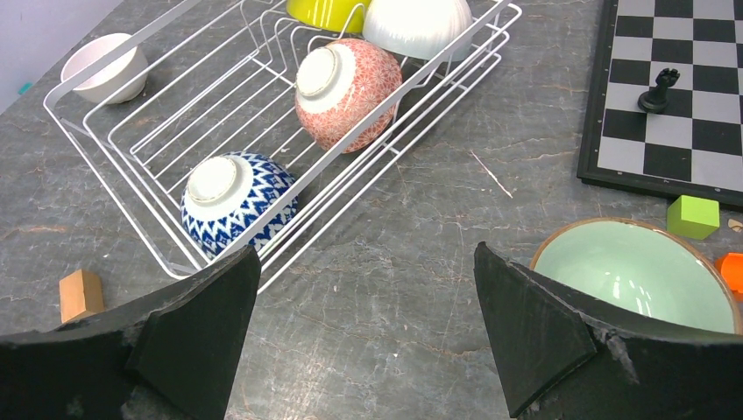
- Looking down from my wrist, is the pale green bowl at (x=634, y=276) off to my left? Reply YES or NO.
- NO.
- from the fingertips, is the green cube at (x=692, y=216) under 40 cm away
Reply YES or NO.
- YES.
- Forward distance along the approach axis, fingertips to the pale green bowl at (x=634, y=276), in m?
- 0.052 m.
